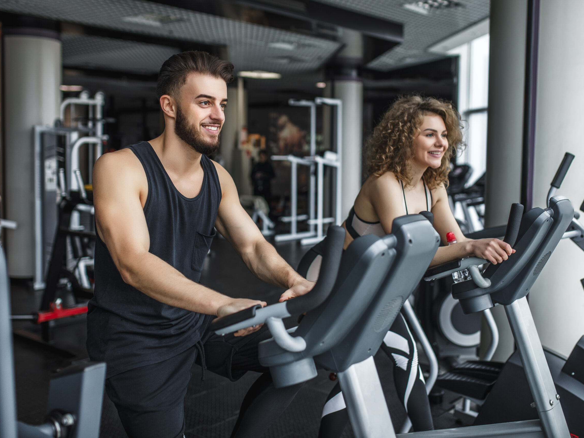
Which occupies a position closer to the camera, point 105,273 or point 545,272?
point 105,273

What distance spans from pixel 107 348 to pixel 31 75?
179 inches

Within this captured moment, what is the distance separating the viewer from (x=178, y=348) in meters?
1.48

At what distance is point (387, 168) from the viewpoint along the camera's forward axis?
2.02 meters

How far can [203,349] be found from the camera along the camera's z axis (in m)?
1.57

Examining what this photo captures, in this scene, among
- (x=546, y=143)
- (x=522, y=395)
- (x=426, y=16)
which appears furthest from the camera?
(x=426, y=16)

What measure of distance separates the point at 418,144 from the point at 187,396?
173 cm

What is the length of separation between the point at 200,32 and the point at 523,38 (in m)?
4.89

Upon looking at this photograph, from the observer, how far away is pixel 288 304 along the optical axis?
2.99 ft

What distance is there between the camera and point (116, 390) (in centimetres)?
138

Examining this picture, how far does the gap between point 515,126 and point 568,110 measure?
24 cm

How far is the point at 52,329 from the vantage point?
11.7 ft

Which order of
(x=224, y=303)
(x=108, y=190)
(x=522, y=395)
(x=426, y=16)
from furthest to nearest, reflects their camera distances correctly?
(x=426, y=16)
(x=522, y=395)
(x=108, y=190)
(x=224, y=303)

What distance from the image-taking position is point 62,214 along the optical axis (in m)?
3.84

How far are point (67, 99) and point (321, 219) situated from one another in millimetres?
3868

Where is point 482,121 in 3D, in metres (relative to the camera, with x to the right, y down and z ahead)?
(3.11, -1.59, 8.26)

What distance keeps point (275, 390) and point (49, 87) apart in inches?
188

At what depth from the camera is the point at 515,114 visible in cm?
245

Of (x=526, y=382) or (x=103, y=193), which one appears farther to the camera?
(x=526, y=382)

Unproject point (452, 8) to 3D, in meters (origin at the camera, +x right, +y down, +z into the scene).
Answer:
(1.74, -2.27, 5.47)

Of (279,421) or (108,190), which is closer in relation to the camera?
(108,190)

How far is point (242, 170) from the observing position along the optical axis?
1004cm

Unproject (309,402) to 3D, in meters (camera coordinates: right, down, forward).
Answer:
(0.09, 0.94, 2.62)
